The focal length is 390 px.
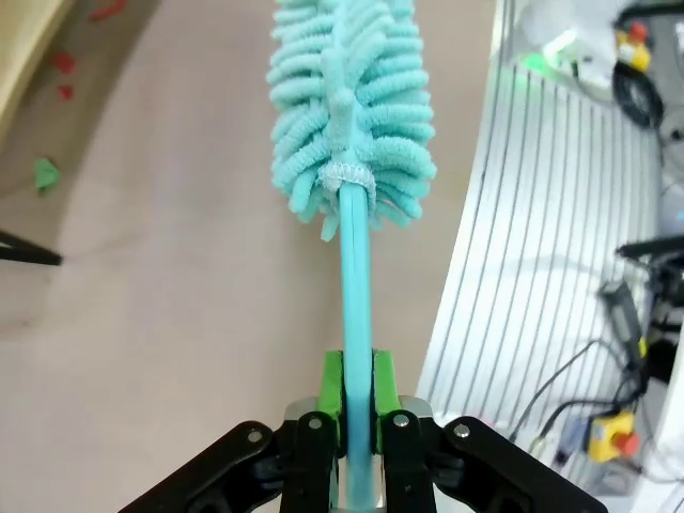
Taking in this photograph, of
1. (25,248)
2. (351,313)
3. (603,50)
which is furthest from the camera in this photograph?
(603,50)

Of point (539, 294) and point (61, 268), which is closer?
point (61, 268)

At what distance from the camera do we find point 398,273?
381 mm

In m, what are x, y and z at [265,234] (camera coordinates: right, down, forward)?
(-0.078, -0.028, 0.365)

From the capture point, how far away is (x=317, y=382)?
36.4 cm

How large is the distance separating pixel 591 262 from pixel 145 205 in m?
0.668

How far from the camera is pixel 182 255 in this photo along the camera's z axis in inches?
13.87

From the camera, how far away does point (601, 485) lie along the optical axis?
54.7cm

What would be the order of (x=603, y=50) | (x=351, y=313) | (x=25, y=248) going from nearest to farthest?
(x=351, y=313), (x=25, y=248), (x=603, y=50)

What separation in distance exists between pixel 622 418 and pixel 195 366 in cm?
67.2

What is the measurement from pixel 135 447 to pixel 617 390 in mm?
762

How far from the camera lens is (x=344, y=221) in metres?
0.128

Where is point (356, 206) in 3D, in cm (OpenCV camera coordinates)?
(0.3, -1.9, 12.7)

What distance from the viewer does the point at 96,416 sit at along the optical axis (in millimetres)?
327

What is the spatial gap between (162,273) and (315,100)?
282mm

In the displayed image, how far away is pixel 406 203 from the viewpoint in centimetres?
14.8

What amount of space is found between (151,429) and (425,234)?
34.6cm

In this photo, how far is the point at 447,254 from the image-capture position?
1.279 feet

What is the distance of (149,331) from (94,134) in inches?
8.82

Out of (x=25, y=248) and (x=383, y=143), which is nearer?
(x=383, y=143)

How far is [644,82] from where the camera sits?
59.9 cm

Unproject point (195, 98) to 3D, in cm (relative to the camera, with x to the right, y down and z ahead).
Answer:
(-16.0, -17.4, 36.2)

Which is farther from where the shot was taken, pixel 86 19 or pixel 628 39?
pixel 628 39
